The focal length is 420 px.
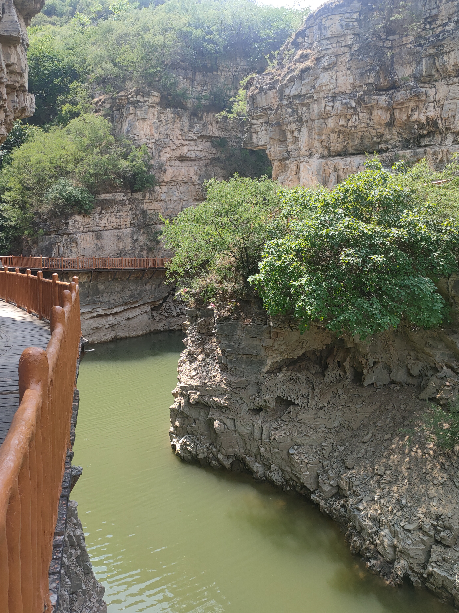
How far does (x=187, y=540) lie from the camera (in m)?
8.71

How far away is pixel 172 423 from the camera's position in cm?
1223

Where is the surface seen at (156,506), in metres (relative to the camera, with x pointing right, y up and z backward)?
(-1.69, -4.64, -9.70)

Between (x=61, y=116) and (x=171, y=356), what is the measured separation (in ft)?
65.3

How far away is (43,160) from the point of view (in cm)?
2568

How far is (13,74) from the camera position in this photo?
30.2ft

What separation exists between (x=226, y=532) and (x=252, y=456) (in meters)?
2.04

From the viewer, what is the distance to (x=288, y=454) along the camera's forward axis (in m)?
9.87

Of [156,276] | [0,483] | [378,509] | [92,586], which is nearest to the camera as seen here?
[0,483]

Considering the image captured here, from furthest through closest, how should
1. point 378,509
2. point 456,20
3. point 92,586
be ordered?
point 456,20
point 378,509
point 92,586

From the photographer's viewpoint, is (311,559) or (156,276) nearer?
(311,559)

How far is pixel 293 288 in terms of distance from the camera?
8648mm

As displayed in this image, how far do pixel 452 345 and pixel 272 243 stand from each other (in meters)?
4.55

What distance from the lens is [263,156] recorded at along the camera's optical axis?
102 ft

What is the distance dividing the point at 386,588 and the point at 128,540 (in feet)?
16.6

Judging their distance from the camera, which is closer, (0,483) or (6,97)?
(0,483)

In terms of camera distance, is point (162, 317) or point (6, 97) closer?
point (6, 97)

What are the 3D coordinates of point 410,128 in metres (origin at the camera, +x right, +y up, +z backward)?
(7.47, 7.33, -17.66)

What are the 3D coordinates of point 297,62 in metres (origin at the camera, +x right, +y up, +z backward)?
(3.13, 11.17, -19.62)

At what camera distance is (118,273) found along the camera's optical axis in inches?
972

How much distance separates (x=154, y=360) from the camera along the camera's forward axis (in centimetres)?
2081

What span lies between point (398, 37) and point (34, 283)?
17.7 m

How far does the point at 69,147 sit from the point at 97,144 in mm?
1671
